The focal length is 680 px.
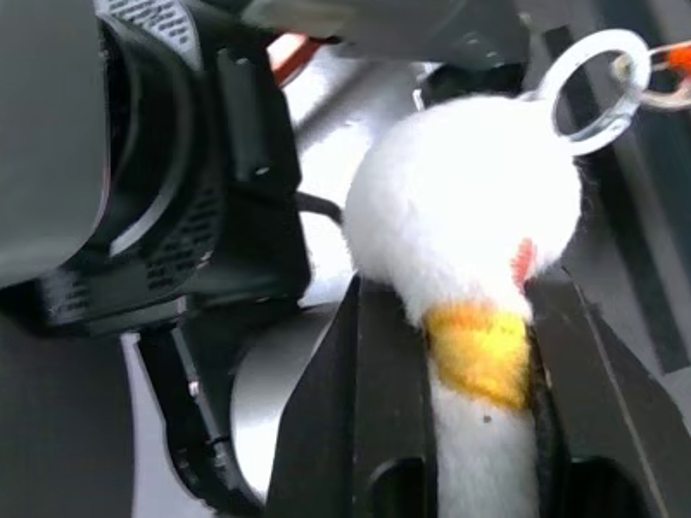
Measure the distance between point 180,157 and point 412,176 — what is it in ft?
0.38

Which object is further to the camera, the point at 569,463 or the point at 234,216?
the point at 234,216

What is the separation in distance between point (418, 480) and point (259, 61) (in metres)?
0.20

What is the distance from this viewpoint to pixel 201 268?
6.96 inches

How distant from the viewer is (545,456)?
67mm

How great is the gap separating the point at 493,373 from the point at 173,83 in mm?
144

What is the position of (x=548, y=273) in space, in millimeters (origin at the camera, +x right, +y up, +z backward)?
(24, -2, -79)

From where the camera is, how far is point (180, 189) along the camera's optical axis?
0.586ft

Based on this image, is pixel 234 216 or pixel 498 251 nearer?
pixel 498 251

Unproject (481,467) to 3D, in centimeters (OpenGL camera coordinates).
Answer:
(1.3, -2.0, -6.7)

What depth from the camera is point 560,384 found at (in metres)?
0.07

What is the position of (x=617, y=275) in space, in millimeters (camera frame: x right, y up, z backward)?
(294, -18, -722)

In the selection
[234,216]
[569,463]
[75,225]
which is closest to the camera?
[569,463]

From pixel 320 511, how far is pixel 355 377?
1.4 centimetres

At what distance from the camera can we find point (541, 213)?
0.253 feet

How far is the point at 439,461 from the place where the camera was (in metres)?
0.07

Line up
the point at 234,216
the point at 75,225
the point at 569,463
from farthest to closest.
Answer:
the point at 234,216 → the point at 75,225 → the point at 569,463

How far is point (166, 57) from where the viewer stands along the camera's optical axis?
0.19 metres

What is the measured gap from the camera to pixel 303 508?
0.06 m

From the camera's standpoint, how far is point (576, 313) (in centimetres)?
7.4

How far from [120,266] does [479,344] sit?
0.13 metres
